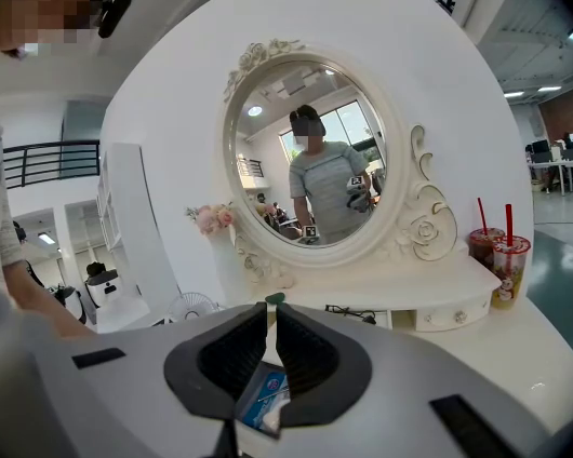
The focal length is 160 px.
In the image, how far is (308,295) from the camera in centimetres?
42.9

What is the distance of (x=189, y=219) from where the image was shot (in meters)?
0.481

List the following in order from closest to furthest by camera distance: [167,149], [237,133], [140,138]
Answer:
1. [237,133]
2. [167,149]
3. [140,138]

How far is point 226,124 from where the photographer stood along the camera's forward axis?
477mm

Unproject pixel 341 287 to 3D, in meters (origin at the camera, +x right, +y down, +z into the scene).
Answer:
(0.147, 0.157, 0.418)

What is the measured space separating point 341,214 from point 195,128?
685 millimetres

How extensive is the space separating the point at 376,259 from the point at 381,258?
0.037 ft

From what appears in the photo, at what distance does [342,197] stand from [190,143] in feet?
2.197

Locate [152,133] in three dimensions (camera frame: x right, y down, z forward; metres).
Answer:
(-0.844, -0.615, 0.748)

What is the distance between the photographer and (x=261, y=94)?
44.0cm

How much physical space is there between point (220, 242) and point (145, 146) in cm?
106.0

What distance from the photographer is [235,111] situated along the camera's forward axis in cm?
46.9

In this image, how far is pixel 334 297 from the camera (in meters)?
0.381

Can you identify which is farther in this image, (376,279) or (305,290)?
(305,290)

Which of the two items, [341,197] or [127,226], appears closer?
[341,197]

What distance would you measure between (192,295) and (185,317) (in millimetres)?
68

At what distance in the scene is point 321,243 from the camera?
47.3 cm

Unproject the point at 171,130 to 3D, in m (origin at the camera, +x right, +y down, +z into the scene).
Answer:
(-0.597, -0.523, 0.651)

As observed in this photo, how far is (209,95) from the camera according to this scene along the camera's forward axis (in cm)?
49.2

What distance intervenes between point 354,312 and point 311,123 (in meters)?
0.493

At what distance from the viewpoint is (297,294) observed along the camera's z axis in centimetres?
45.3

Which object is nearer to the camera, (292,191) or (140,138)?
(292,191)

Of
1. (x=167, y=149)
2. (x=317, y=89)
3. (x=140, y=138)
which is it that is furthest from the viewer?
(x=140, y=138)
